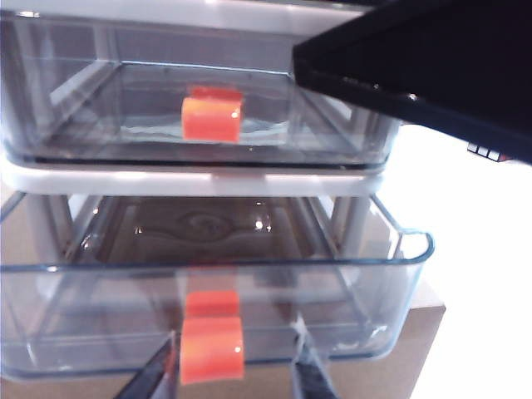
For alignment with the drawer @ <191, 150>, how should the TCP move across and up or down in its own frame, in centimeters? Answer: Shift 1.4 cm left and 4.0 cm up.
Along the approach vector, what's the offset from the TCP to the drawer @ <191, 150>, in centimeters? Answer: 3.6 cm along the approach axis.
